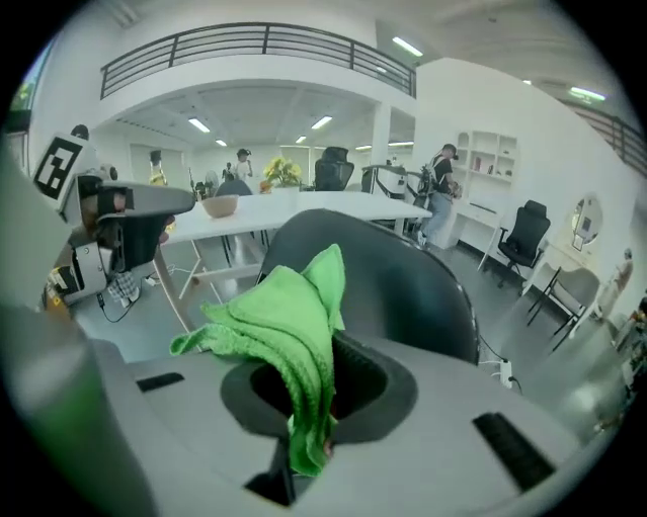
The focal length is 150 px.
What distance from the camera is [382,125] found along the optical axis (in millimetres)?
2079

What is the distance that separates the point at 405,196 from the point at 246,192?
93.74 inches

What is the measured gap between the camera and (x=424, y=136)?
203.5 centimetres

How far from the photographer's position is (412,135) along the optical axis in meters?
3.455

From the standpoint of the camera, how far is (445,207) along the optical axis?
1.760m

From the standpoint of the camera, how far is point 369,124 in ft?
11.091

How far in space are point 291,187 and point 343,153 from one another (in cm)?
139.2

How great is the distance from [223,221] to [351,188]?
125.6 cm

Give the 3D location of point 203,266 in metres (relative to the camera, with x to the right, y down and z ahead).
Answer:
(-0.666, 0.048, 0.716)

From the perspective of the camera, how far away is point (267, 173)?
1.225 ft

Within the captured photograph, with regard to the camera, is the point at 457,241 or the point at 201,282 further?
the point at 457,241

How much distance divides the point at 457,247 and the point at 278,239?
112.06 inches

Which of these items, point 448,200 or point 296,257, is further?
point 448,200

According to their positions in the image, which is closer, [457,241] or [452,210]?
[452,210]

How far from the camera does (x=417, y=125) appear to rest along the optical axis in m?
2.093

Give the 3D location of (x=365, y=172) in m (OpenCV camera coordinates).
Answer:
(0.662, -1.369, 2.191)

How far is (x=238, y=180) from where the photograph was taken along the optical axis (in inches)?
58.93

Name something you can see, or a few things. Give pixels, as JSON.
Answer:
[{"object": "cloth", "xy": [288, 324]}]
